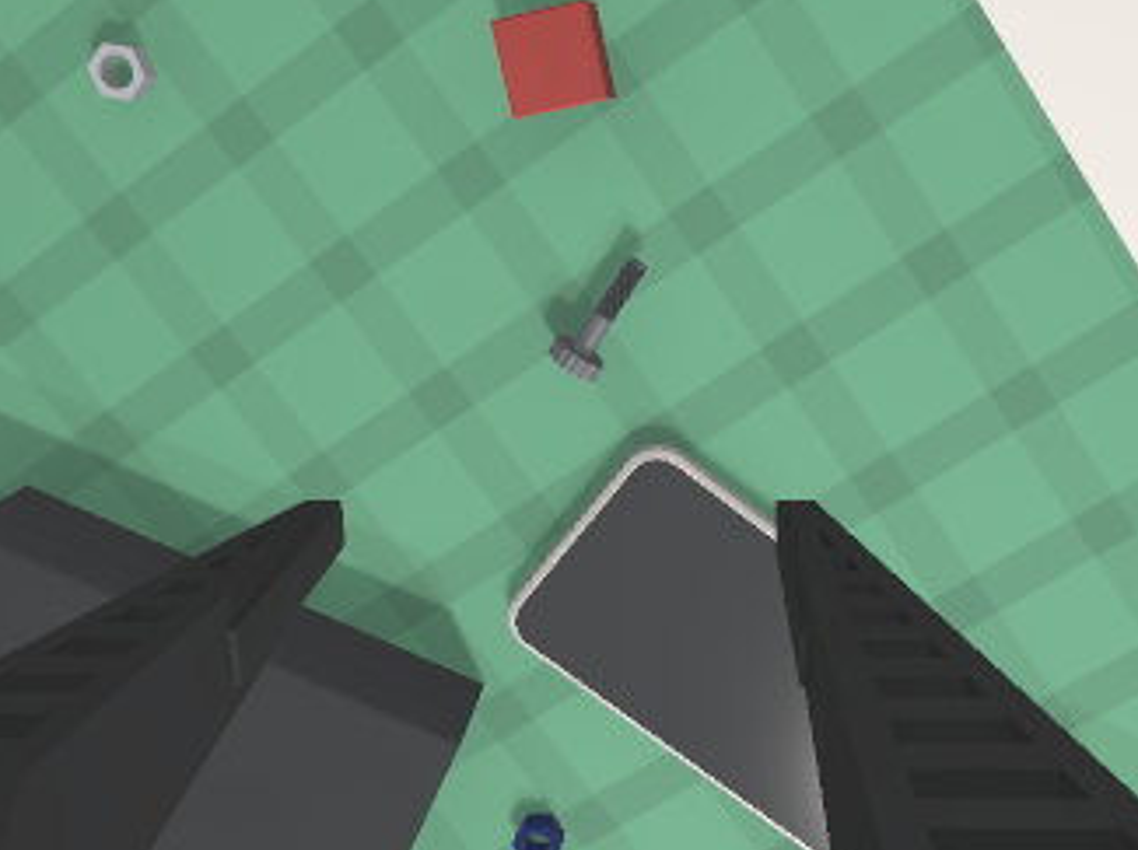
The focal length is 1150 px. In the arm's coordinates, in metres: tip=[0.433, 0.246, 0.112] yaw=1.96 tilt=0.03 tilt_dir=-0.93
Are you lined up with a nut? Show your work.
Nut: at (110, 82)
Going straight down, the gripper lands at: (638, 313)
Offset right in the image ≈ -0.133 m
Offset up in the image ≈ 0.061 m
Image right, in the arm's axes = (cos(yaw), sin(yaw)) = (cos(1.96), sin(1.96)) = (-0.379, 0.925)
Image up, in the arm's axes = (-sin(yaw), cos(yaw)) = (-0.925, -0.379)
Move = offset right * image right + offset up * image up = -0.133 * (-0.379, 0.925) + 0.061 * (-0.925, -0.379) = (-0.006, -0.146) m
New position = tip + move = (0.433, 0.246) + (-0.006, -0.146) = (0.427, 0.100) m
Distance to move = sqrt((-0.006)^2 + (-0.146)^2) = 0.146 m
Lined up (within 0.02 m)? 0.146 >= 0.02, so no
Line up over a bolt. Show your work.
Bolt: at (597, 327)
Going straight down, the gripper lands at: (638, 313)
Offset right in the image ≈ -0.010 m
Offset up in the image ≈ -0.001 m
Image right, in the arm's axes = (cos(yaw), sin(yaw)) = (cos(1.96), sin(1.96)) = (-0.379, 0.925)
Image up, in the arm's axes = (-sin(yaw), cos(yaw)) = (-0.925, -0.379)
Move = offset right * image right + offset up * image up = -0.010 * (-0.379, 0.925) + (-0.001) * (-0.925, -0.379) = (0.005, -0.009) m
New position = tip + move = (0.433, 0.246) + (0.005, -0.009) = (0.438, 0.237) m
Distance to move = sqrt(0.005^2 + (-0.009)^2) = 0.010 m
Lined up to begin with (within 0.02 m)? 0.010 < 0.02, so yes
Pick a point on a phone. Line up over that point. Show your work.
Phone: at (684, 634)
Going straight down, the gripper lands at: (638, 313)
Offset right in the image ≈ 0.011 m
Offset up in the image ≈ -0.088 m
Image right, in the arm's axes = (cos(yaw), sin(yaw)) = (cos(1.96), sin(1.96)) = (-0.379, 0.925)
Image up, in the arm's axes = (-sin(yaw), cos(yaw)) = (-0.925, -0.379)
Move = offset right * image right + offset up * image up = 0.011 * (-0.379, 0.925) + (-0.088) * (-0.925, -0.379) = (0.077, 0.044) m
New position = tip + move = (0.433, 0.246) + (0.077, 0.044) = (0.510, 0.290) m
Distance to move = sqrt(0.077^2 + 0.044^2) = 0.089 m
Lined up to begin with (within 0.02 m)? 0.089 >= 0.02, so no
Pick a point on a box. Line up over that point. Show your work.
Box: at (285, 764)
Going straight down, the gripper lands at: (638, 313)
Offset right in the image ≈ -0.094 m
Offset up in the image ≈ -0.115 m
Image right, in the arm's axes = (cos(yaw), sin(yaw)) = (cos(1.96), sin(1.96)) = (-0.379, 0.925)
Image up, in the arm's axes = (-sin(yaw), cos(yaw)) = (-0.925, -0.379)
Move = offset right * image right + offset up * image up = -0.094 * (-0.379, 0.925) + (-0.115) * (-0.925, -0.379) = (0.142, -0.043) m
New position = tip + move = (0.433, 0.246) + (0.142, -0.043) = (0.575, 0.203) m
Distance to move = sqrt(0.142^2 + (-0.043)^2) = 0.148 m
Lined up to begin with (within 0.02 m)? 0.148 >= 0.02, so no
